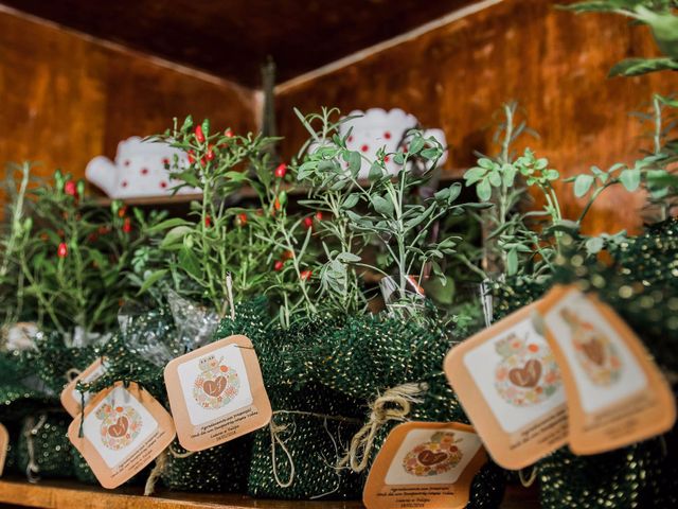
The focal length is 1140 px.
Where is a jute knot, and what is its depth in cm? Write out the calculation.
Location: (378, 419)
Endpoints: (343, 467), (413, 383)
Apparent size = sqrt((413 - 343)^2 + (467 - 383)^2) = 109 px
Real size ≈ 5.6 cm
Depth = focal length * real size / apparent size = 1140 * 5.6 / 109 = 58.6 cm
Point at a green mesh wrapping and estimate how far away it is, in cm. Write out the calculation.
Location: (299, 428)
Endpoints: (259, 299), (320, 496)
Apparent size = sqrt((320 - 259)^2 + (496 - 299)^2) = 206 px
Real size ≈ 11.6 cm
Depth = focal length * real size / apparent size = 1140 * 11.6 / 206 = 64.2 cm
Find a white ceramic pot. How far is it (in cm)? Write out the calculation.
Location: (137, 170)
Endpoints: (85, 174), (188, 163)
Apparent size = sqrt((188 - 85)^2 + (174 - 163)^2) = 104 px
Real size ≈ 8.2 cm
Depth = focal length * real size / apparent size = 1140 * 8.2 / 104 = 89.9 cm
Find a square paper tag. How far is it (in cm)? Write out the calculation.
Location: (605, 373)
Endpoints: (560, 286), (637, 439)
Apparent size = sqrt((637 - 560)^2 + (439 - 286)^2) = 171 px
Real size ≈ 6.9 cm
Depth = focal length * real size / apparent size = 1140 * 6.9 / 171 = 46.0 cm
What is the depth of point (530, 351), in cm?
50.5
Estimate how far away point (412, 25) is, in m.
1.013
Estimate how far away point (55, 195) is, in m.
0.862
